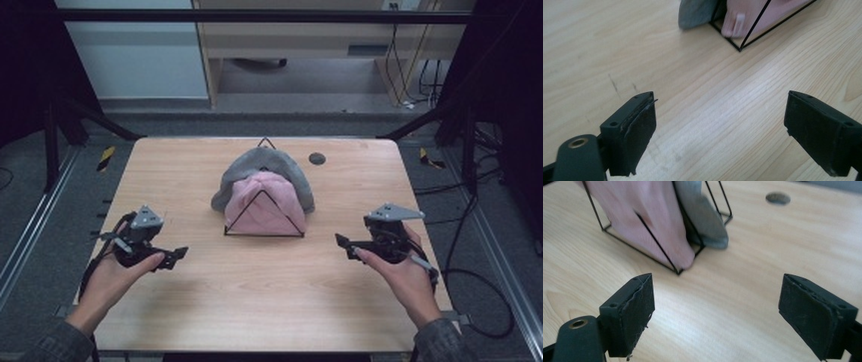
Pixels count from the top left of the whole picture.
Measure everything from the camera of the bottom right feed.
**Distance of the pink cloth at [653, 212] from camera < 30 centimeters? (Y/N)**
Y

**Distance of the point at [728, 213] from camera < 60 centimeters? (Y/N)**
Y

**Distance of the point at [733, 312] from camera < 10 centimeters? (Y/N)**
N

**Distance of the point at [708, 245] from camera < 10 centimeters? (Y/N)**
N

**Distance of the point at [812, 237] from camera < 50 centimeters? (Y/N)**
Y

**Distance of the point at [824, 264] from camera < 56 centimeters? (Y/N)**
Y

